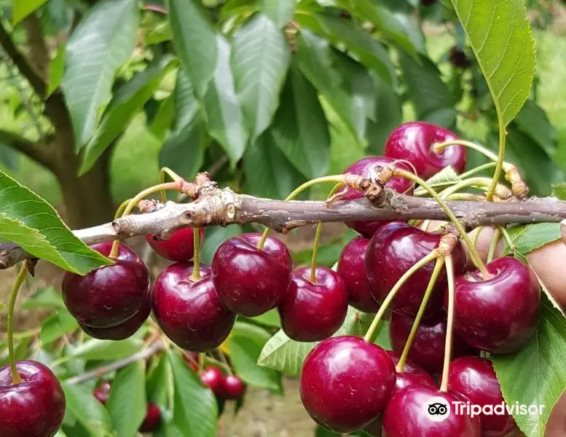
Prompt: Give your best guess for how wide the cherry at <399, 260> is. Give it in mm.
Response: Roughly 28mm.

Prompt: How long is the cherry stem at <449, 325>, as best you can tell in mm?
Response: Roughly 39mm.

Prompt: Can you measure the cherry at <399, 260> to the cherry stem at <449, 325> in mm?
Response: Roughly 27mm.

